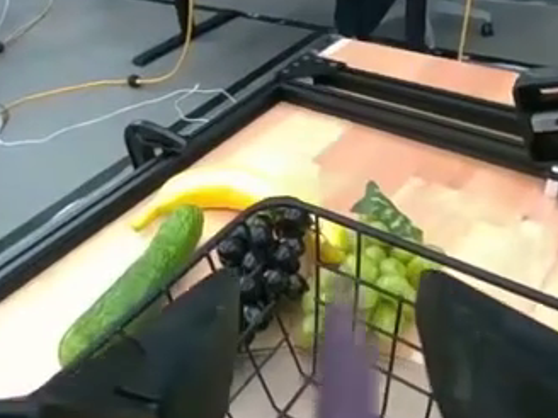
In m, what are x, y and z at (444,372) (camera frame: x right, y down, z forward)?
(0.026, 0.026, 0.087)

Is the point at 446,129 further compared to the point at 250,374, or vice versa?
the point at 446,129

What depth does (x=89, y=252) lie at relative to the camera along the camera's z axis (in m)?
0.527

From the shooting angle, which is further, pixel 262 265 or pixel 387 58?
pixel 387 58

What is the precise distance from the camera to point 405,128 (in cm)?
60.9

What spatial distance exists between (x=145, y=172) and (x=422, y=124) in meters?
0.304

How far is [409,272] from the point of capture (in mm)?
379

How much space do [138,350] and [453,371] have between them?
0.152ft

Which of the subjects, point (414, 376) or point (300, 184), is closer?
point (414, 376)

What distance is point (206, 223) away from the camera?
528mm

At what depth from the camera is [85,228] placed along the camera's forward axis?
1.763 feet

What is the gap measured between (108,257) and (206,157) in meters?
0.168

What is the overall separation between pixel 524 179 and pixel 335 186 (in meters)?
0.181

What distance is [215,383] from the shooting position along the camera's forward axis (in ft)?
0.281

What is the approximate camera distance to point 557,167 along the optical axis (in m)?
0.494

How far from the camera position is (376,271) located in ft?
1.245

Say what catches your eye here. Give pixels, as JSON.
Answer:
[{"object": "green cucumber", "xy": [131, 286]}]

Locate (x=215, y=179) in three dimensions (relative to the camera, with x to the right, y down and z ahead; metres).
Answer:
(-0.063, -0.029, 0.543)
